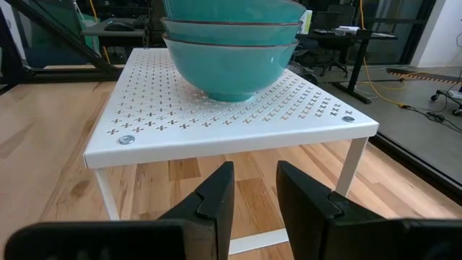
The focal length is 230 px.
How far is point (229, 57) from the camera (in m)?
0.17
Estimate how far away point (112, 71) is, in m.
0.68
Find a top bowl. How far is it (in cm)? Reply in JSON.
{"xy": [244, 11], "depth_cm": 15.2}
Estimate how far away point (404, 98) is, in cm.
306.8
